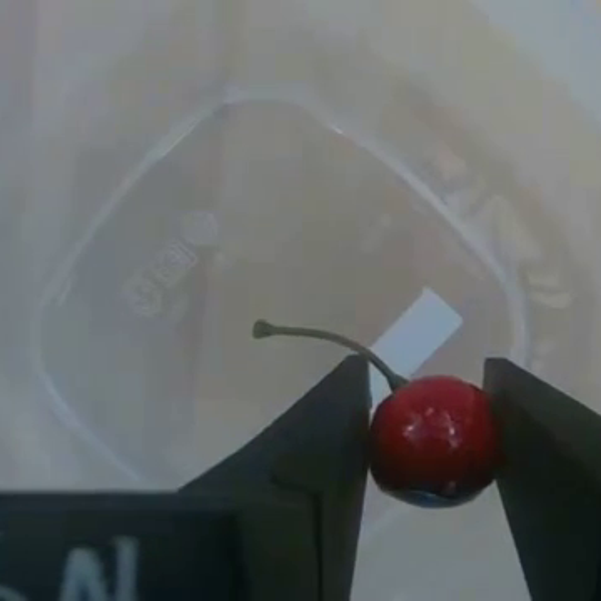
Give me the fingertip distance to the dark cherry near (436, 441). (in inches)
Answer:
0.9
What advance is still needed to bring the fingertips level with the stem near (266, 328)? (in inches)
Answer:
1.2
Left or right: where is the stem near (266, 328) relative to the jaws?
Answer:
left
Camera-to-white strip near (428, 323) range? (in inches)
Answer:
5.4
